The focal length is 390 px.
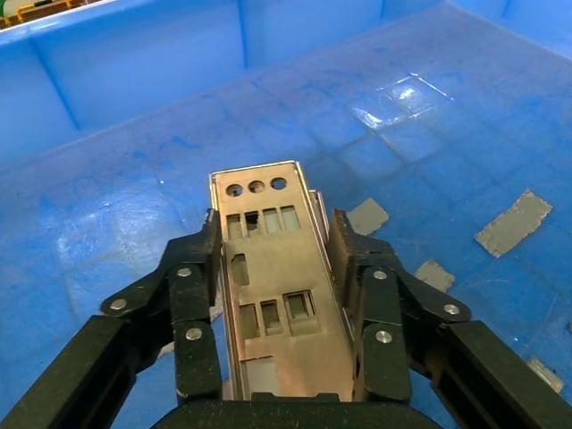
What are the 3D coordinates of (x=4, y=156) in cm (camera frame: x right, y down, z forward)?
(-17.5, -3.6, 22.8)

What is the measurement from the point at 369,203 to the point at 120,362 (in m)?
0.15

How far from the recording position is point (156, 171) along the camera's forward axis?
227 mm

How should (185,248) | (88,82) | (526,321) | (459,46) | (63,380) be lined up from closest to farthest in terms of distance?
1. (63,380)
2. (185,248)
3. (526,321)
4. (88,82)
5. (459,46)

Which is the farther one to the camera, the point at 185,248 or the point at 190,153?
the point at 190,153

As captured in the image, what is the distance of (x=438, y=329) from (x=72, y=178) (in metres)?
0.21

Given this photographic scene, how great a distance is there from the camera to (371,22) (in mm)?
320

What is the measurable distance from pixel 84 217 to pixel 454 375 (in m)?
0.19

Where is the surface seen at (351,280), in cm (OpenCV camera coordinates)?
(2.2, 2.2, 13.4)

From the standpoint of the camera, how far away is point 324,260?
15.8 cm

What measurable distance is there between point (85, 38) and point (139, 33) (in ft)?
0.10

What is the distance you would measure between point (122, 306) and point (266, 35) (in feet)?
0.76

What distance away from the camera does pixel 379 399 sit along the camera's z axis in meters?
0.08

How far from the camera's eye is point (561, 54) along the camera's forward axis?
292 millimetres

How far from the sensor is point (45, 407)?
71 mm

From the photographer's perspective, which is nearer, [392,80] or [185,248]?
[185,248]

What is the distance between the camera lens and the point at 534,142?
0.772ft

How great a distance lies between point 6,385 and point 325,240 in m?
0.15

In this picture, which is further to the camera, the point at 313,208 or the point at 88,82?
the point at 88,82

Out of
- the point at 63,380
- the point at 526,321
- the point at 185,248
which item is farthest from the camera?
the point at 526,321

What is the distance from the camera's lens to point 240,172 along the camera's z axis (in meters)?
0.19

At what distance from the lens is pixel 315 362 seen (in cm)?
13.3

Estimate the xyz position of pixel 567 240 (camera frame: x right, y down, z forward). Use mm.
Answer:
(133, 13, 192)
